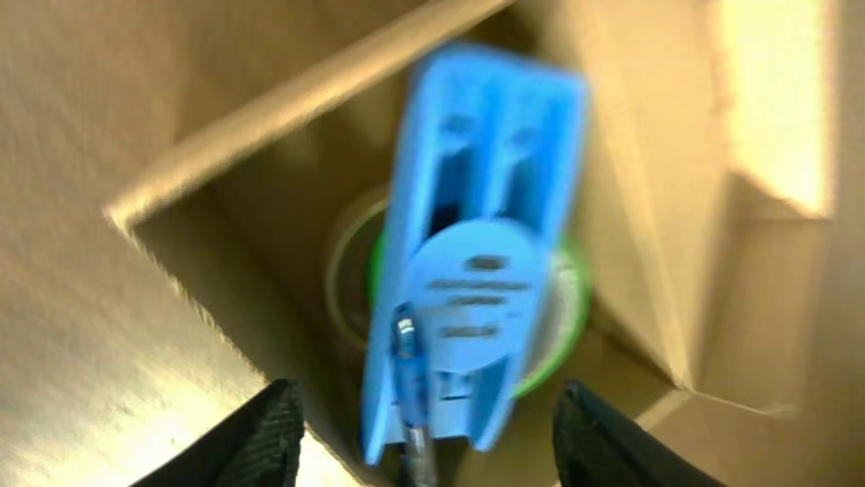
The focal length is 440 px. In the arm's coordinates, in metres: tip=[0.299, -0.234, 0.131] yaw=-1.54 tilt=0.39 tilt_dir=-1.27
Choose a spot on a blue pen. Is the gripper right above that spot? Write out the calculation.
Blue pen: pixel (410, 356)
Going straight down, the gripper lands at: (327, 218)
Error right in the image: about 0.010 m
Error up in the image: about -0.020 m
Image right, in the arm's axes = (cos(yaw), sin(yaw)) = (cos(-1.54), sin(-1.54)) = (0.031, -1.000)
Image up, in the arm's axes = (-sin(yaw), cos(yaw)) = (1.000, 0.031)
Move = error right * image right + error up * image up = 0.010 * (0.031, -1.000) + (-0.020) * (1.000, 0.031) = (-0.020, -0.011) m
New position = tip + move = (0.299, -0.234) + (-0.020, -0.011) = (0.279, -0.245) m
Length of the move = sqrt((-0.020)^2 + (-0.011)^2) = 0.023 m
Lined up (within 0.02 m)? 0.023 >= 0.02, so no
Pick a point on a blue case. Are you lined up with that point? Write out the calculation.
Blue case: pixel (493, 119)
Going straight down, the gripper lands at: (327, 218)
Error right in the image: about 0.040 m
Error up in the image: about 0.054 m
Image right, in the arm's axes = (cos(yaw), sin(yaw)) = (cos(-1.54), sin(-1.54)) = (0.031, -1.000)
Image up, in the arm's axes = (-sin(yaw), cos(yaw)) = (1.000, 0.031)
Move = error right * image right + error up * image up = 0.040 * (0.031, -1.000) + 0.054 * (1.000, 0.031) = (0.055, -0.038) m
New position = tip + move = (0.299, -0.234) + (0.055, -0.038) = (0.354, -0.272) m
Length of the move = sqrt(0.055^2 + (-0.038)^2) = 0.067 m
Lined up (within 0.02 m)? 0.067 >= 0.02, so no
